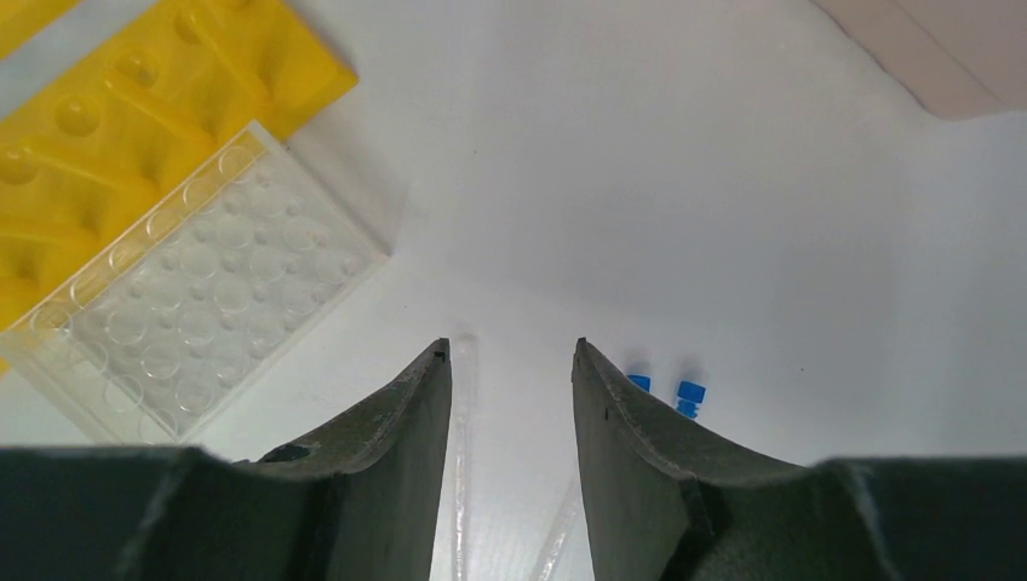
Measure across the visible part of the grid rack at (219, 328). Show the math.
Real size: about 15.3 cm
Edges: (62, 412), (325, 190)
Apparent size = sqrt((325 - 62)^2 + (412 - 190)^2) = 344 px
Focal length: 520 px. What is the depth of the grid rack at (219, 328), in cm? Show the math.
Depth = focal length * real size / apparent size = 520 * 15.3 / 344 = 23.1 cm
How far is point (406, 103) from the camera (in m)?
0.253
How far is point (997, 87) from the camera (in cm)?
24.4
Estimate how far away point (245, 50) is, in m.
0.231
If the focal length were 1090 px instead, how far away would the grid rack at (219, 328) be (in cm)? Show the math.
Depth = focal length * real size / apparent size = 1090 * 15.3 / 344 = 48.5 cm
